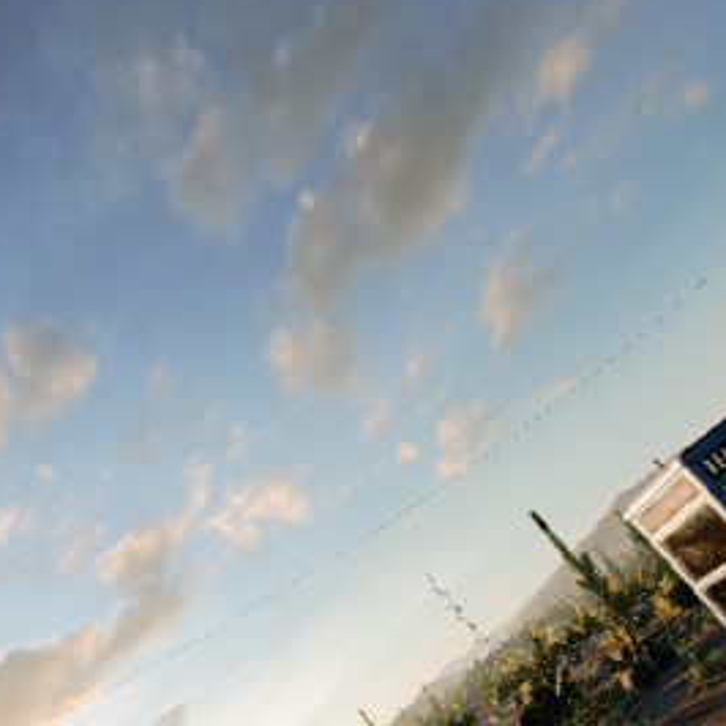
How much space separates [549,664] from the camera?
215 ft

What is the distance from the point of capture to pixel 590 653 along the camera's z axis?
45.9 m

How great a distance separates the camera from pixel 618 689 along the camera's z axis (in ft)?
68.1

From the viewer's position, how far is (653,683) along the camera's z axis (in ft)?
63.7

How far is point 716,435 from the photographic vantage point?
5.36m
